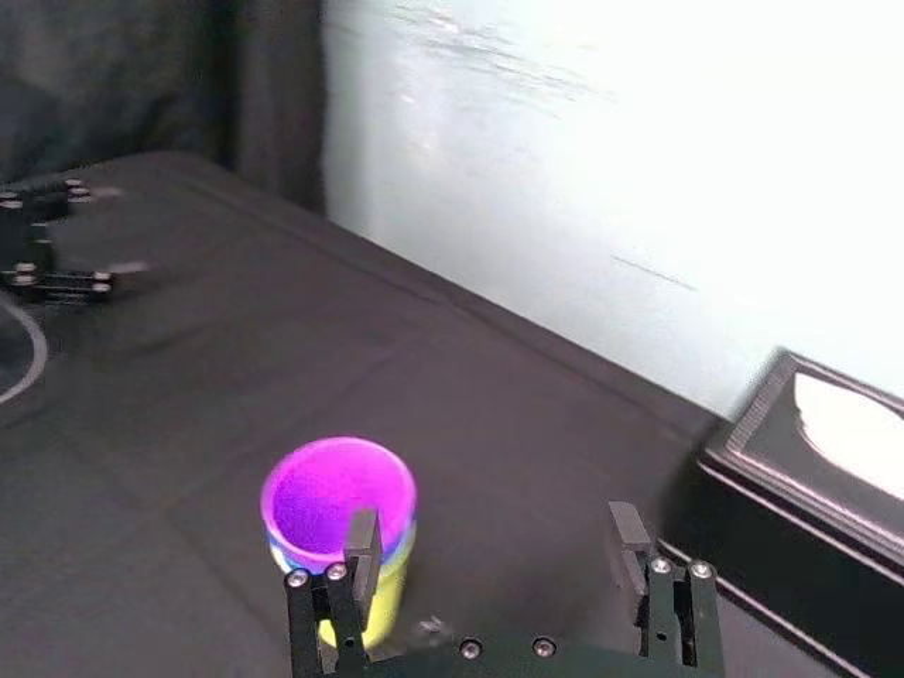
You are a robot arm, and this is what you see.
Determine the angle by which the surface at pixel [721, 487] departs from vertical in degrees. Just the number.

0

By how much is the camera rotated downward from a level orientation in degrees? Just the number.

38

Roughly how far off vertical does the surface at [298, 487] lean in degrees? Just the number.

10

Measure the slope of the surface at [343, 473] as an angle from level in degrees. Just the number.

82

